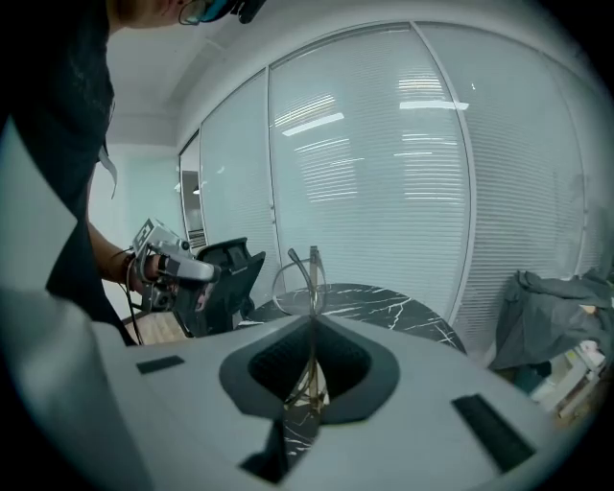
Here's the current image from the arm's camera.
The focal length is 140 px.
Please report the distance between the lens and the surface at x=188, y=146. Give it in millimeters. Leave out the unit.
1524
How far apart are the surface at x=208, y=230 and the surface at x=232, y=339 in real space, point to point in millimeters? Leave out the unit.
1724
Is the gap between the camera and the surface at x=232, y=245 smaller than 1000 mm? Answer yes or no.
yes
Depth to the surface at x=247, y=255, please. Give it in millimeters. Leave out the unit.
748
